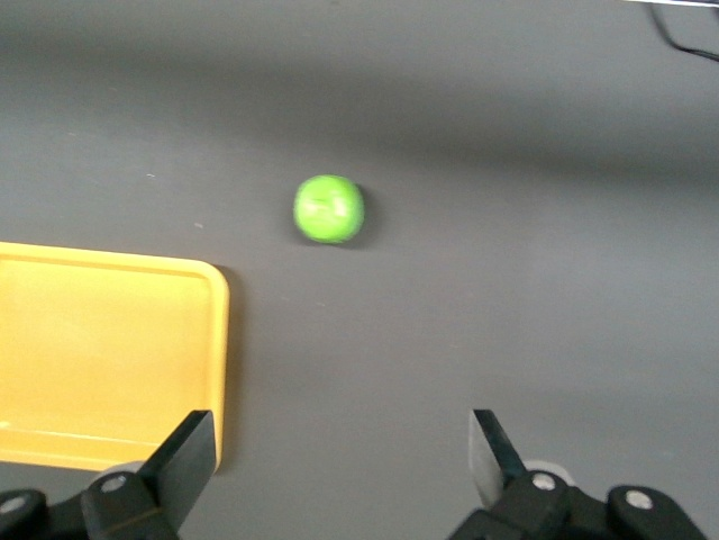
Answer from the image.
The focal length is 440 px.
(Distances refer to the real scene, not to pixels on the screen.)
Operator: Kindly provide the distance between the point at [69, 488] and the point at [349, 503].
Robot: roughly 35.9 cm
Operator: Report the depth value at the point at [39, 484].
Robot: roughly 55.1 cm
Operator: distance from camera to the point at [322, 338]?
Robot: roughly 52.0 cm
